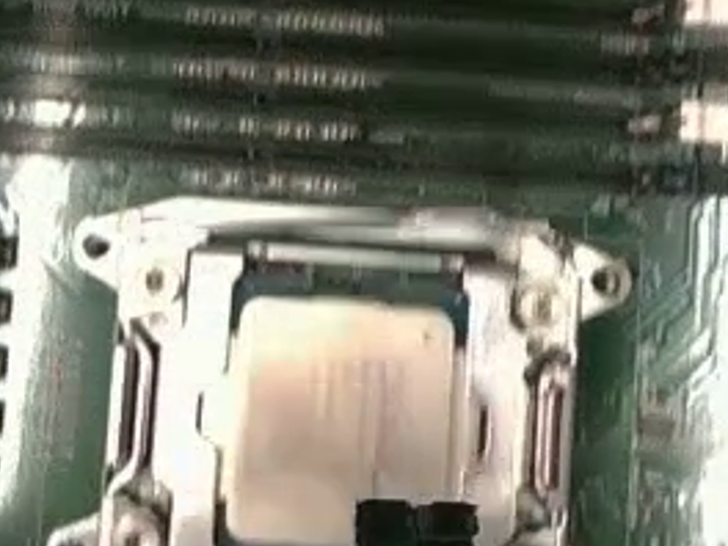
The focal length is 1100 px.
[INFO] the cpu cover at <550, 299> range from camera: 20.0 centimetres
[INFO] camera-to-point <707, 415> distance: 20.8 centimetres
[INFO] est. distance point <528, 525> to the cpu cover at <550, 299>: 4.0 centimetres
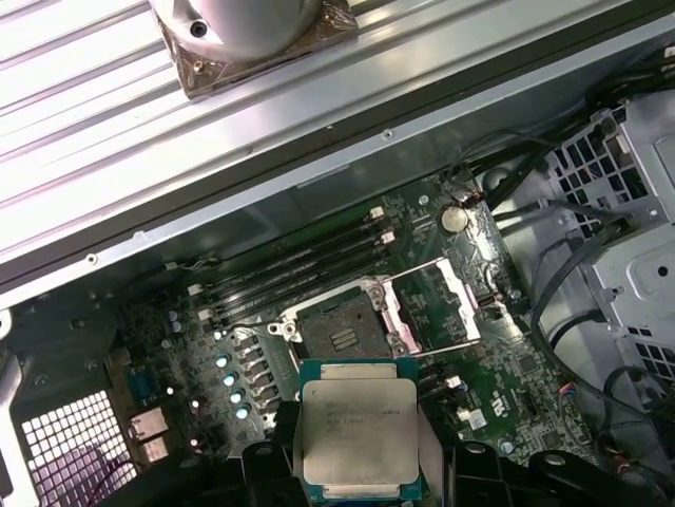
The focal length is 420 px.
[INFO] the cpu cover at <435, 300> range from camera: 32.1 centimetres
[INFO] camera-to-point <650, 342> distance: 30.3 centimetres
[INFO] est. distance point <306, 314> to the cpu cover at <435, 300>: 9.9 centimetres
